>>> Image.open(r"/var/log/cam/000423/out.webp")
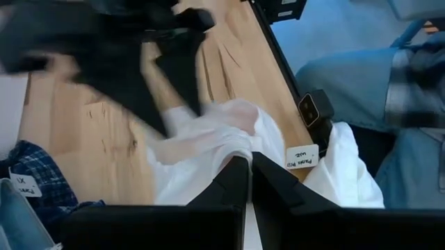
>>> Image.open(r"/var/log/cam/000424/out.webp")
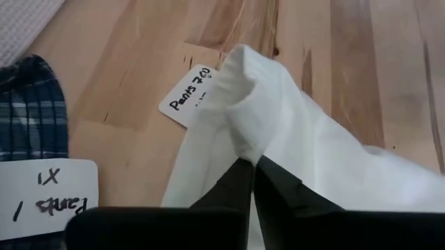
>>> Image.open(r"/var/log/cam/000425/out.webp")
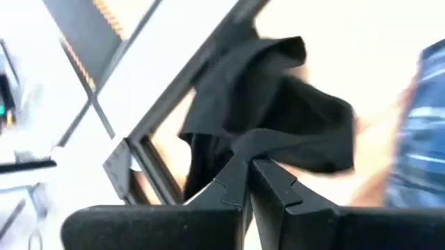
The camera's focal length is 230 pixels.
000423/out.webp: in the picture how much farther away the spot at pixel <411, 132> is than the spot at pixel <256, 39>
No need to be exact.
0.13 m

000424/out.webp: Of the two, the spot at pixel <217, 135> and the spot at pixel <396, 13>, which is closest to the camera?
the spot at pixel <217, 135>

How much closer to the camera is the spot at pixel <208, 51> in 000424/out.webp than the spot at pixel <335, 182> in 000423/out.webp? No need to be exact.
0.09 m

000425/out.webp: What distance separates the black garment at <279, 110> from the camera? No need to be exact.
0.19 m

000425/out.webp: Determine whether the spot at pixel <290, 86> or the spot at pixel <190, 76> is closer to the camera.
the spot at pixel <290, 86>

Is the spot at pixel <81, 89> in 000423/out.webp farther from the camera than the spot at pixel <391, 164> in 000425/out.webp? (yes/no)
yes

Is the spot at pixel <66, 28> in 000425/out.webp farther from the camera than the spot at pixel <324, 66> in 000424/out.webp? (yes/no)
yes

